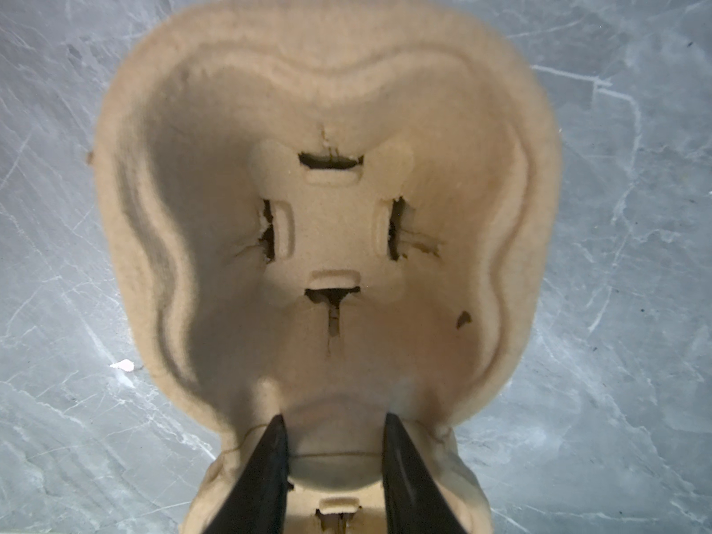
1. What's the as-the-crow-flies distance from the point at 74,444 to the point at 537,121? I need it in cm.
Around 27.7 centimetres
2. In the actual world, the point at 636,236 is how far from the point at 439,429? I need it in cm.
Around 16.8 centimetres
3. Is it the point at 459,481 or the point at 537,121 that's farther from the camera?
The point at 459,481
